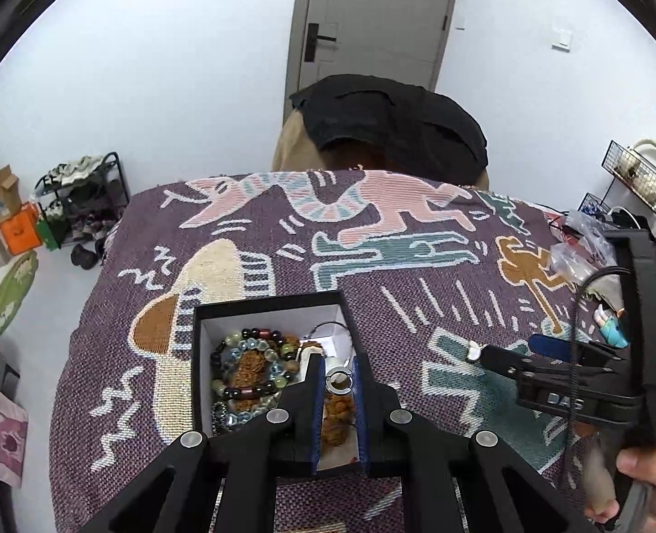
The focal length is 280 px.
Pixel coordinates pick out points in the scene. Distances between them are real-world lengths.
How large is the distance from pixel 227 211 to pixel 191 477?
0.351 meters

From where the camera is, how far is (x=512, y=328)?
0.261 m

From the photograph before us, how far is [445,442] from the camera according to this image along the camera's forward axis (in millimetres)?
59

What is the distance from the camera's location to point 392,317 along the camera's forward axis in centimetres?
25.7

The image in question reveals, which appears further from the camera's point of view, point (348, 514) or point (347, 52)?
point (347, 52)

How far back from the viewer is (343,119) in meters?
0.516

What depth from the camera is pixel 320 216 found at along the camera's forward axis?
1.208 feet

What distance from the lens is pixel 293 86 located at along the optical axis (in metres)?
1.304

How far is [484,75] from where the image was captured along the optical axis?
0.999 meters

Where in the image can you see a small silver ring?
(338, 378)

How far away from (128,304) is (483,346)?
1.171 feet

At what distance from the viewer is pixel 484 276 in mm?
318

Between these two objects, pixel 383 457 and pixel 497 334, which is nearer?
pixel 383 457

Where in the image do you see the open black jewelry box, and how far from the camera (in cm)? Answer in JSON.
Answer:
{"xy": [270, 304], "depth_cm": 19.0}

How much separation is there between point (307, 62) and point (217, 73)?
0.475 metres

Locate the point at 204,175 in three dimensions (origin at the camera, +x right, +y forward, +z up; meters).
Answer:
(-0.757, 1.554, 0.568)

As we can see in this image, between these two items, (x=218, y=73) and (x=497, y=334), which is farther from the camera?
(x=218, y=73)

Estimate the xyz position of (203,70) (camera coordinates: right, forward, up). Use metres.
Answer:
(-0.656, 1.112, 1.049)

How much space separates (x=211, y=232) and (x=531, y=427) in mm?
407
